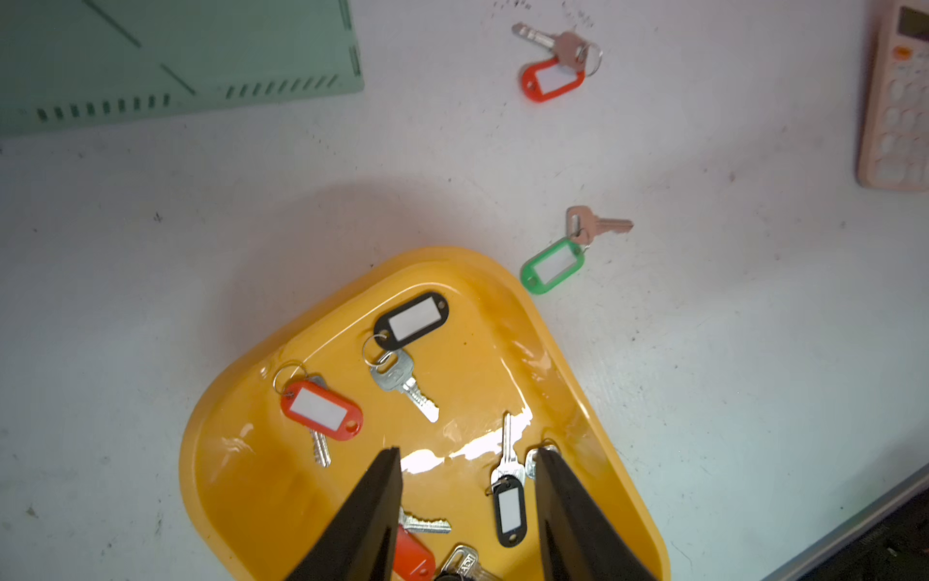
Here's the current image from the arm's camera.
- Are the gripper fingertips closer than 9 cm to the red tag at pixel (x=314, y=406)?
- No.
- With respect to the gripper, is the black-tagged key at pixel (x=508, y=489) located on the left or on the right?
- Right.
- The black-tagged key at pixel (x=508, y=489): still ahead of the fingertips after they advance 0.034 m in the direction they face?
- Yes.
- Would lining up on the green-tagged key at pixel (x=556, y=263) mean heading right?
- Yes.
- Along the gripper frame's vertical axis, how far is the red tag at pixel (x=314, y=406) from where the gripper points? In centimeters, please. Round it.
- Down: 6 cm.
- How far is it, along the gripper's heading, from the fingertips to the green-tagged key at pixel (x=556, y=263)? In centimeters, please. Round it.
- Approx. 14 cm.
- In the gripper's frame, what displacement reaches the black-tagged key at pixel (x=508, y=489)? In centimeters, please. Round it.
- Right: 3 cm, down: 12 cm and forward: 7 cm.
